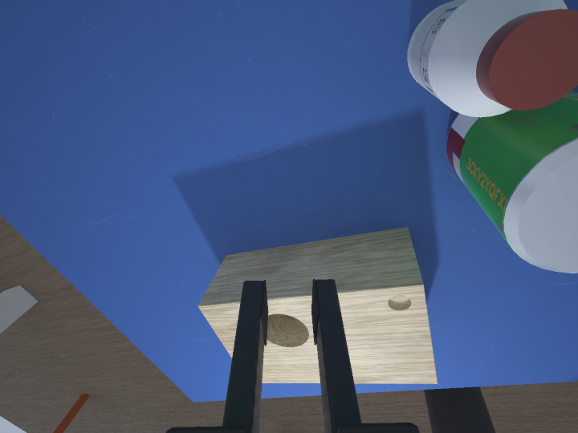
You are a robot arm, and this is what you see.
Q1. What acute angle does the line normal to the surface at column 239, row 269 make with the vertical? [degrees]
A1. 90

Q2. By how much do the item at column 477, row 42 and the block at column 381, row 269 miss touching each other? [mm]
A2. 116

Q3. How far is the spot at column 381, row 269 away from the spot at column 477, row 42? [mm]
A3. 161

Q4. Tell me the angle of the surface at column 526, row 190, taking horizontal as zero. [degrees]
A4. 45

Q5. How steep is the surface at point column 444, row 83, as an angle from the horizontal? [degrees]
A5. 61

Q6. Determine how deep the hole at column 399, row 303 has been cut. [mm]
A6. 4

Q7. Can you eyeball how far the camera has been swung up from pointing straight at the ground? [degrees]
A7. 34

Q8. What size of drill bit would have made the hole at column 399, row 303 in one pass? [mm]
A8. 17

